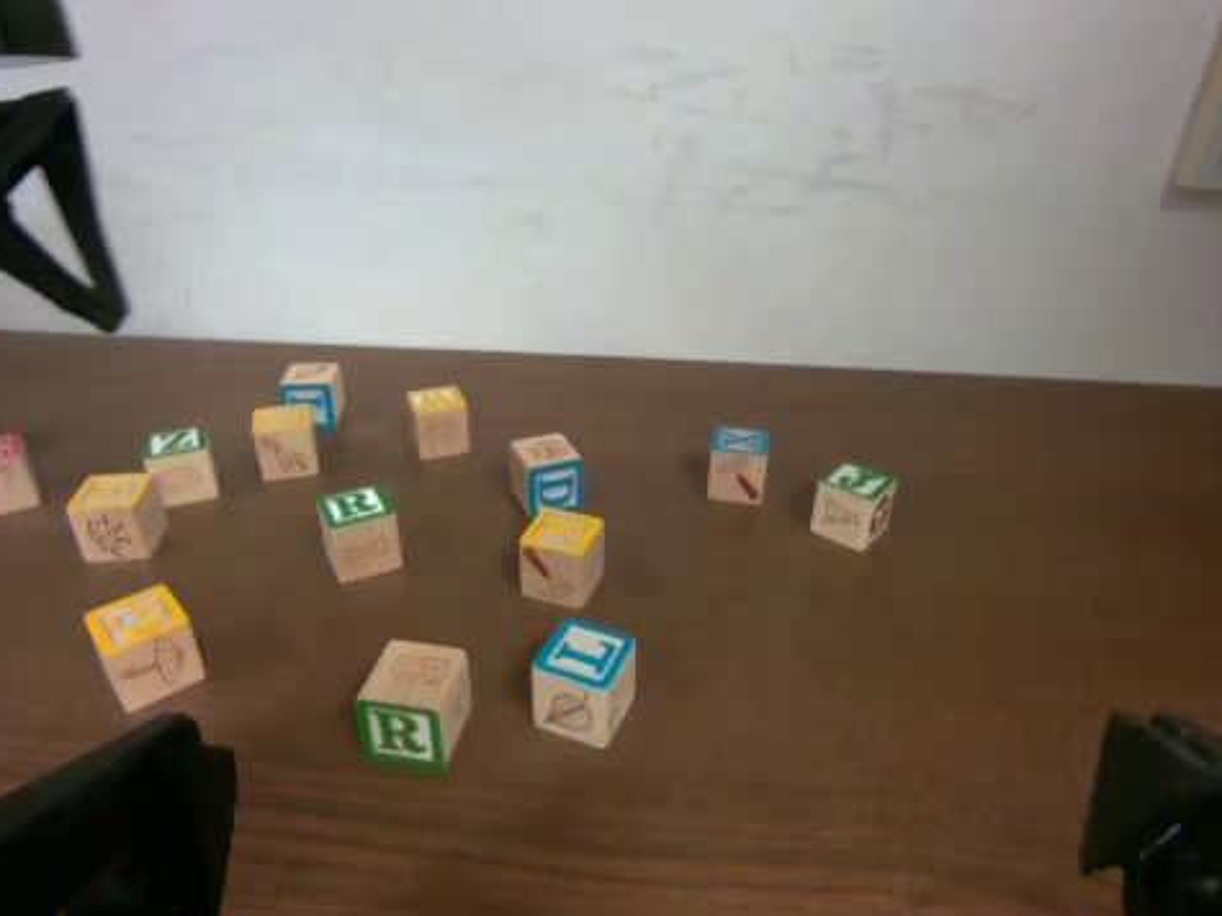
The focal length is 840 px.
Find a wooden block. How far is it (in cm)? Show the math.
Location: (142, 634)
Edge pixels: (127, 599), (166, 697)
Apparent size = sqrt((166 - 127)^2 + (697 - 599)^2) = 105 px
Real size: about 4.1 cm
Distance = focal length * real size / apparent size = 840 * 4.1 / 105 = 32.8 cm
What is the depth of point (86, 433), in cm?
50.5
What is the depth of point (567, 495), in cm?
43.5
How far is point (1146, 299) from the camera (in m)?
0.585
